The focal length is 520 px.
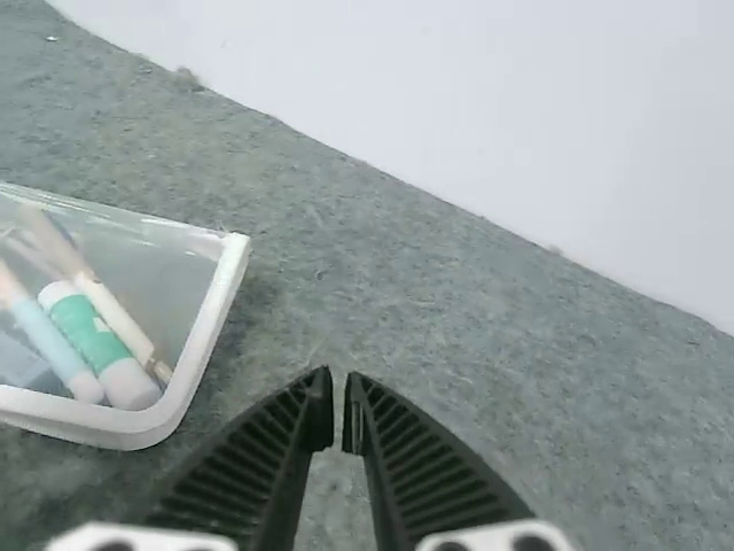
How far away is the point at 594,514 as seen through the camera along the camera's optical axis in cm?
25.0

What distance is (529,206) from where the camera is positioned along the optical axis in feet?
1.36

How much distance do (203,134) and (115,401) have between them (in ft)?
0.84

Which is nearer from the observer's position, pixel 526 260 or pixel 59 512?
pixel 59 512

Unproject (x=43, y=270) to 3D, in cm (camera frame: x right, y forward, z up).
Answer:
(-18.3, 28.5, 0.3)

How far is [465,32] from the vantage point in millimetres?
377

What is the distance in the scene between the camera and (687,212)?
1.197ft

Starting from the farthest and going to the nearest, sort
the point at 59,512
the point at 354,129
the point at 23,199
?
1. the point at 354,129
2. the point at 23,199
3. the point at 59,512

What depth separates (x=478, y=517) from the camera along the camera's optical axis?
81 mm

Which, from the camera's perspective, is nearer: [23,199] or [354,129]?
[23,199]

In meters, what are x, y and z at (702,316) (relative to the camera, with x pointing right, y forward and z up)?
(0.241, 0.384, -0.030)

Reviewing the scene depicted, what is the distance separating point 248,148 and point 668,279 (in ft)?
1.12

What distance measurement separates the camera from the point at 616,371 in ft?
1.06

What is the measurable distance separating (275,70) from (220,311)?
277 millimetres

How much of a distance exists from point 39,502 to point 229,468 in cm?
16.4

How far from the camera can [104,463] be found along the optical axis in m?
0.22

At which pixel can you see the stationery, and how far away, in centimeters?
[93, 333], 26.1 centimeters

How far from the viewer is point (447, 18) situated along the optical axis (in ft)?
1.24
